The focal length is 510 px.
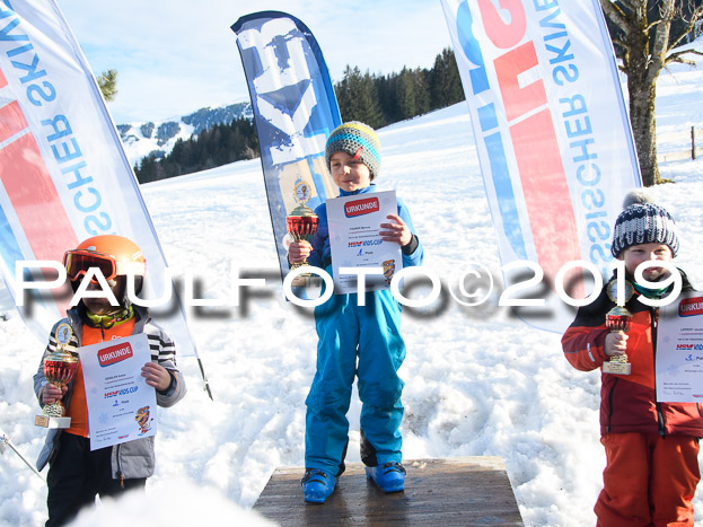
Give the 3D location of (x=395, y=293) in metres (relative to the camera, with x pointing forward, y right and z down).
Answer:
(2.65, 0.23, 0.16)

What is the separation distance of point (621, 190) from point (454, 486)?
204cm

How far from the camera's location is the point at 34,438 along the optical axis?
13.4 feet

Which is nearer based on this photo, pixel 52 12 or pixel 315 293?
pixel 315 293

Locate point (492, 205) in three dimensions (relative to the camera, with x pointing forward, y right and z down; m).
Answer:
(3.61, 0.99, -0.40)

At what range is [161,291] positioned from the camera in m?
3.85

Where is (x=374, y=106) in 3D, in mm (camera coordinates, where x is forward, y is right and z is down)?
(57454, 2530, -17600)

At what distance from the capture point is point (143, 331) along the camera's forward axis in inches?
98.7

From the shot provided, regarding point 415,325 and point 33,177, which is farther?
point 415,325

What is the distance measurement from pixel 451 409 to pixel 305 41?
10.3 feet

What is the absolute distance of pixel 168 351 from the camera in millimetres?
2505

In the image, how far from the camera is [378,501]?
8.33ft

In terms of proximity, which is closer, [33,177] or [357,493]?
[357,493]

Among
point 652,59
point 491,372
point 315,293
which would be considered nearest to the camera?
point 315,293

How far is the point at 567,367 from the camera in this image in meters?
4.15

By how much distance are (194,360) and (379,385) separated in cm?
310

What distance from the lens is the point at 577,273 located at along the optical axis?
11.0 ft

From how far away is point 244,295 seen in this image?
21.4ft

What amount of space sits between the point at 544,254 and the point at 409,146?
22.5 m

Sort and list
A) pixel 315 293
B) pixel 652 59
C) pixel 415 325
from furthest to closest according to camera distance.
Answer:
pixel 652 59, pixel 415 325, pixel 315 293

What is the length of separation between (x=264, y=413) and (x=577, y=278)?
102 inches

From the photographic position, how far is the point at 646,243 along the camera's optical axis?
2324 millimetres

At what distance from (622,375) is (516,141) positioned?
1.76 meters
